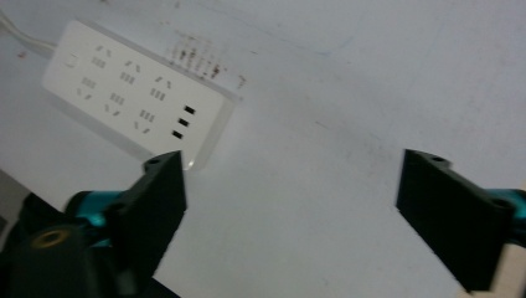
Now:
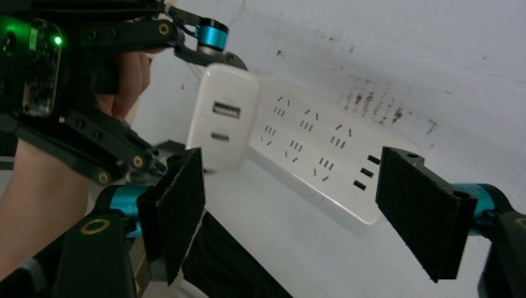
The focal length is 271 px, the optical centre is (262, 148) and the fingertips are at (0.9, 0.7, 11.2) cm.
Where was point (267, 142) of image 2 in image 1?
[86, 95]
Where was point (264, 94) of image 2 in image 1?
[82, 43]
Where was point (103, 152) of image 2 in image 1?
out of view
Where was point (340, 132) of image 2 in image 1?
[160, 84]
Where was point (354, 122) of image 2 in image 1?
[173, 75]
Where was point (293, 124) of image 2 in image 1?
[114, 76]
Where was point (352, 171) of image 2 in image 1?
[171, 122]
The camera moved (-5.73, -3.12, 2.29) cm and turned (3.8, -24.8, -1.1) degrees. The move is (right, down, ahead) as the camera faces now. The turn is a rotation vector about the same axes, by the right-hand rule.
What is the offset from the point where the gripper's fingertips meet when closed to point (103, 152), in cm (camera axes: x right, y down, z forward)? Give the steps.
Same point in image 1: out of view, so can't triangulate
Depth ≈ 15.7 cm
Right of the camera = (x - centre x) * depth / focal length = (103 - 262) * 15.7 / 271 = -9.2 cm
Down from the camera = (y - centre y) * depth / focal length = (152 - 148) * 15.7 / 271 = 0.2 cm
Offset = (right, down, depth) - fingertips = (-9.2, 0.2, 15.7) - (0.9, 0.7, 11.2) = (-10.1, -0.5, 4.5) cm
Between the fingers? no
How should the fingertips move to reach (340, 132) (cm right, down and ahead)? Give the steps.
Same point in image 1: (160, 84)
Lens distortion: small
Corrected for the turn = (160, 84) rotated by (-3.8, 24.8, 1.1) degrees = (283, 106)
Shift in x = 283 - 340 = -57 px
Pixels from centre = 283 - 262 = 21 px
Depth = (focal length * move right - pixels from centre * move ahead) / shift = (271 * (-5.73) - 21 * 2.29) / (-57) = (-1552.83 - 48.09) / (-57) = -1600.92 / (-57) = 28.1 cm
Right of the camera = (x - centre x) * depth / focal length = (340 - 262) * 28.1 / 271 = 8.1 cm
Down from the camera = (y - centre y) * depth / focal length = (132 - 148) * 28.1 / 271 = -1.7 cm
Offset = (right, down, depth) - fingertips = (8.1, -1.7, 28.1) - (0.9, 0.7, 11.2) = (7.2, -2.4, 16.9) cm
Between the fingers? no
